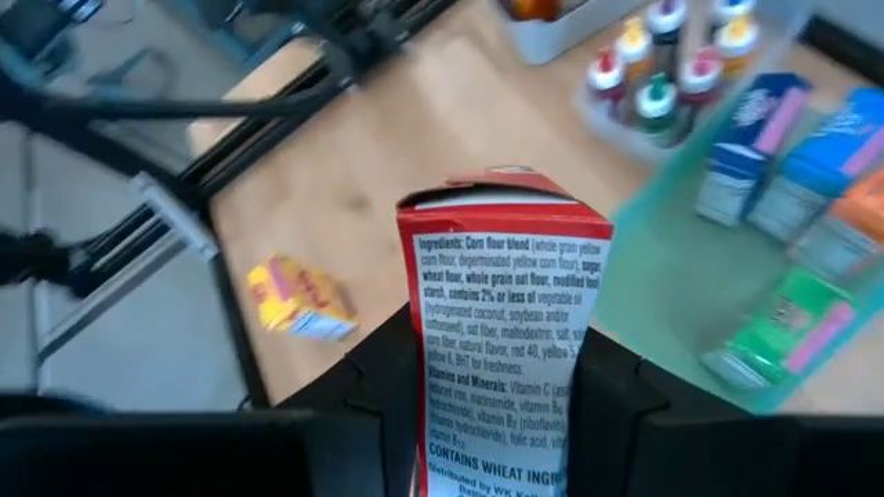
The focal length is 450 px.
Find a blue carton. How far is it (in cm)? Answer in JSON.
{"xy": [771, 102], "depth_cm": 32.2}
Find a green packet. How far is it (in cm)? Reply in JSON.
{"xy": [788, 333], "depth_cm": 27.7}
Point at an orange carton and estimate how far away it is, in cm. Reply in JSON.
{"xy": [296, 291], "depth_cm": 45.6}
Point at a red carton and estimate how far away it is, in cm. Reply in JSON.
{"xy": [504, 242], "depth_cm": 7.8}
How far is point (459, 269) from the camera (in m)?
0.081
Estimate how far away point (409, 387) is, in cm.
7.9
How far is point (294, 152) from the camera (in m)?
0.687
